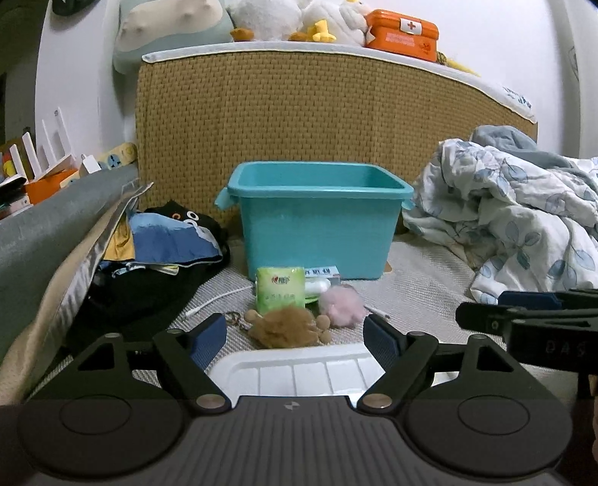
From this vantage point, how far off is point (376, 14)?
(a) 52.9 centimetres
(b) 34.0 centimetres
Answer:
(a) 52.9 centimetres
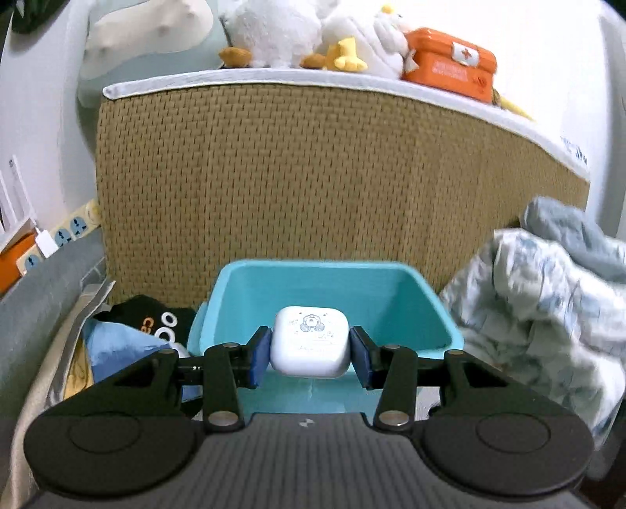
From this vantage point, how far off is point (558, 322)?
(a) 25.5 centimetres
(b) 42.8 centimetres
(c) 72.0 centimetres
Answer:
(a) 25.5 centimetres
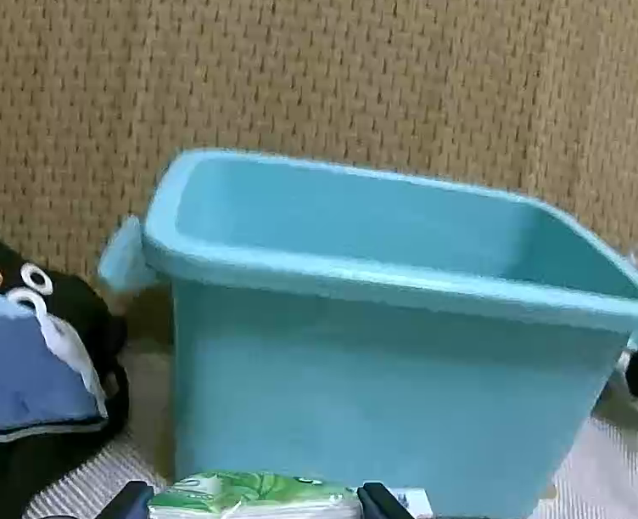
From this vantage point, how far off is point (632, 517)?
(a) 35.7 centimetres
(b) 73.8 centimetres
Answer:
(a) 35.7 centimetres
